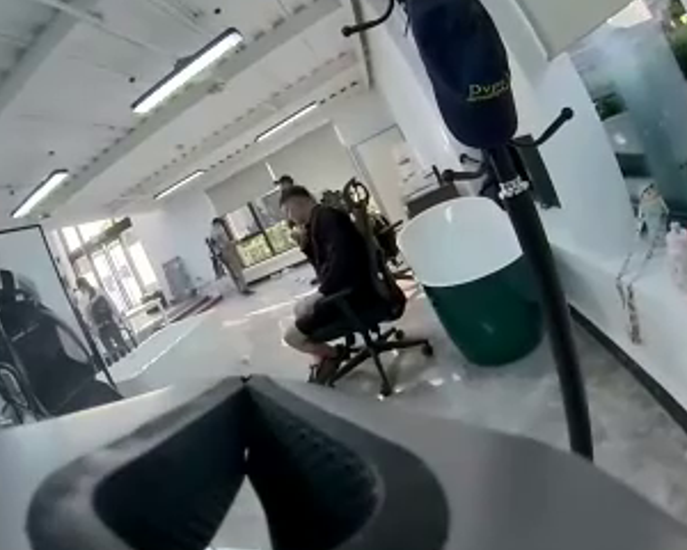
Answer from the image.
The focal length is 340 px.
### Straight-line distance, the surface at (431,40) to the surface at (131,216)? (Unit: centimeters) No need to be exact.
440

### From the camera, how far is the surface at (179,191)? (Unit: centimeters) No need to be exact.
404

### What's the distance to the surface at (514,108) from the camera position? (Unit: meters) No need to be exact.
0.54

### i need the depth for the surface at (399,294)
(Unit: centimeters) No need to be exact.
209

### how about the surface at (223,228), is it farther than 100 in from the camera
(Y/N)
Y.

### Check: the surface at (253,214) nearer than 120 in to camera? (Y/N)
N.

